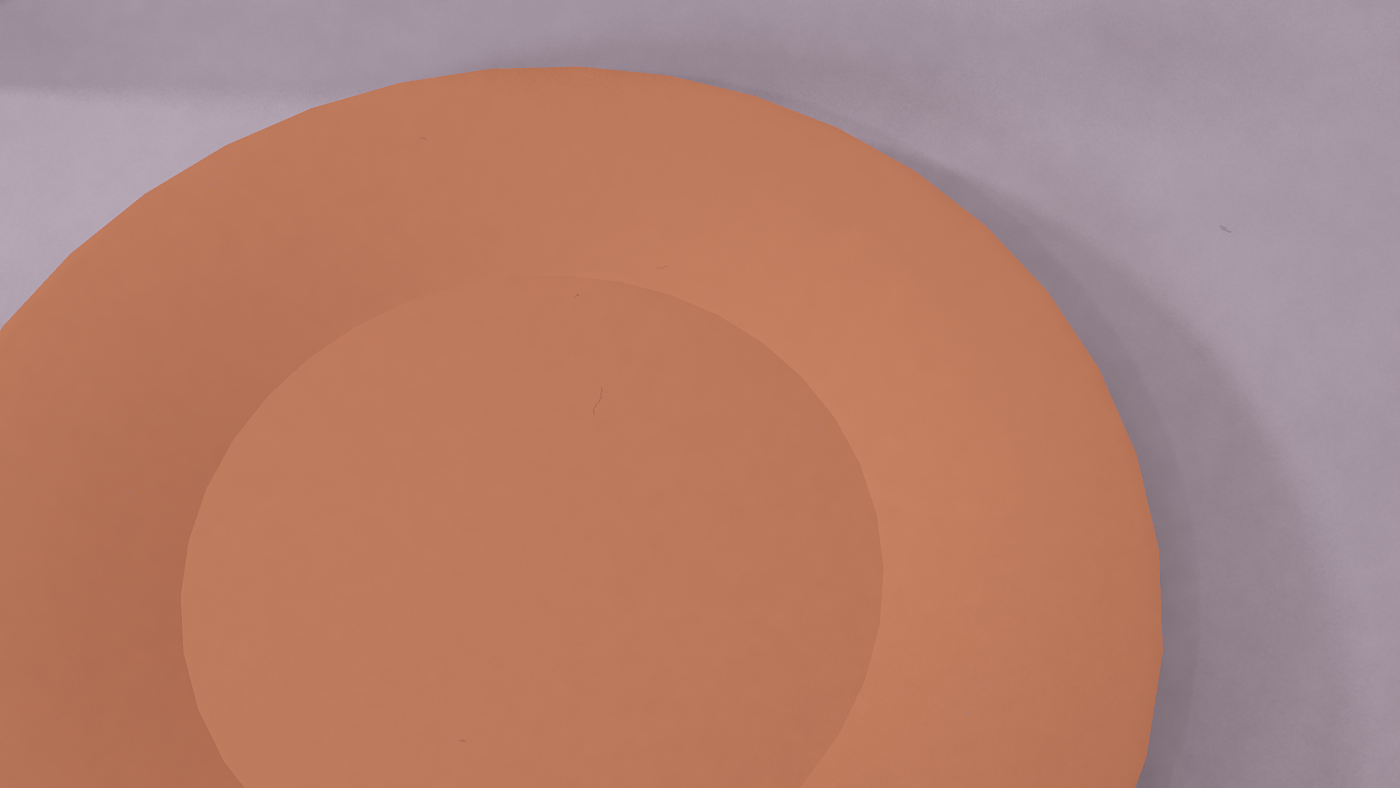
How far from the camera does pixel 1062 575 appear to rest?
299mm

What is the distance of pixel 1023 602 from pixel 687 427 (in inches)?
3.14

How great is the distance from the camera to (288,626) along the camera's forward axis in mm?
302

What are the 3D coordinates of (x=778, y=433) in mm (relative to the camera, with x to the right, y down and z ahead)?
(17, 8, 327)

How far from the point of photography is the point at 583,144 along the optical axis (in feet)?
1.174

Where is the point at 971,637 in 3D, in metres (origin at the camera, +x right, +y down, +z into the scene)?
(0.053, 0.047, 0.296)

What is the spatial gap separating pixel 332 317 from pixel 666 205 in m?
0.080

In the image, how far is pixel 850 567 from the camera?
310 mm

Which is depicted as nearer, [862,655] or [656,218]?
[862,655]

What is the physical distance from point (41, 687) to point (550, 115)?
6.58 inches

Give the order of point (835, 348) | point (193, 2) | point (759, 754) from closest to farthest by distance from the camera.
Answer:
point (759, 754), point (835, 348), point (193, 2)

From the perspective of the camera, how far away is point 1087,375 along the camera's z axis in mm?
320

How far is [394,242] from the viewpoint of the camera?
0.348m

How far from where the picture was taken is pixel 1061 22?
0.400 m

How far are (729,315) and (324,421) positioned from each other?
0.301ft

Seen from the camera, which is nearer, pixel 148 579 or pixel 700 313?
pixel 148 579

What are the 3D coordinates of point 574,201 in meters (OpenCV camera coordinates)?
(-0.029, -0.045, 0.353)

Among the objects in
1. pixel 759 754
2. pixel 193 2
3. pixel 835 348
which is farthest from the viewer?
pixel 193 2

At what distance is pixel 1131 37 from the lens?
15.66 inches

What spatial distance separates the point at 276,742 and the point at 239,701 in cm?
1.2

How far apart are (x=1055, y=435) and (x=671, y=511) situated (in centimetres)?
8.1

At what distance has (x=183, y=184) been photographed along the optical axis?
344mm

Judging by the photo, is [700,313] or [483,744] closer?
[483,744]
